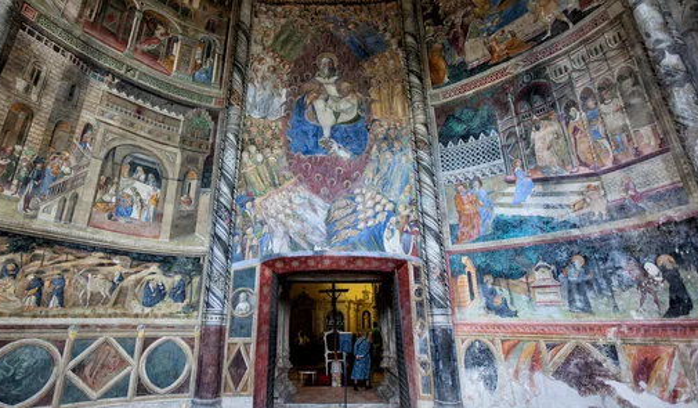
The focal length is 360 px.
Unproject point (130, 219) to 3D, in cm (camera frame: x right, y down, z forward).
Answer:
(-429, 30, 679)

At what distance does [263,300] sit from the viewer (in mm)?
7336

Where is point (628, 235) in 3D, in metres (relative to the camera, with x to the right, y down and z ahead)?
(4.32, 0.50, 5.87)

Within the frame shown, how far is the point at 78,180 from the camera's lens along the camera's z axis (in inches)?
248

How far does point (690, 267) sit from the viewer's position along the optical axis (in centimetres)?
526

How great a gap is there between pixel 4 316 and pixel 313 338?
37.5ft

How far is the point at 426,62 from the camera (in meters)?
9.08

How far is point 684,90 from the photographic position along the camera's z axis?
5.38 m

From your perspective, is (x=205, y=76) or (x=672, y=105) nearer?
(x=672, y=105)

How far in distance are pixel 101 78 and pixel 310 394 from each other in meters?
8.41

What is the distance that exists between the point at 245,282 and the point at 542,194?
6.07 metres

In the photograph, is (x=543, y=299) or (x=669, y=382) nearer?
(x=669, y=382)

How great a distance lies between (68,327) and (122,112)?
4.16 meters

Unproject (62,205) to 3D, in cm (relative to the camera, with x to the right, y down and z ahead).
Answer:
(-500, 3, 598)

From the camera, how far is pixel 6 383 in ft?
16.3

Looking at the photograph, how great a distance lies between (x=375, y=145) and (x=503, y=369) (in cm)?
528

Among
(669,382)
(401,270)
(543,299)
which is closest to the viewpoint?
(669,382)

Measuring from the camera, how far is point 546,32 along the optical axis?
7.46 m

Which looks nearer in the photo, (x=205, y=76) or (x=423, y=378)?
(x=423, y=378)

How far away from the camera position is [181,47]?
27.6 ft

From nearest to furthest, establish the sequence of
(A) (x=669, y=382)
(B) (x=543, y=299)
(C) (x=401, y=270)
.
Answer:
(A) (x=669, y=382)
(B) (x=543, y=299)
(C) (x=401, y=270)

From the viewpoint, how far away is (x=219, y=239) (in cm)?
743

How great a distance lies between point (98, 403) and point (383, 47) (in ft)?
32.1
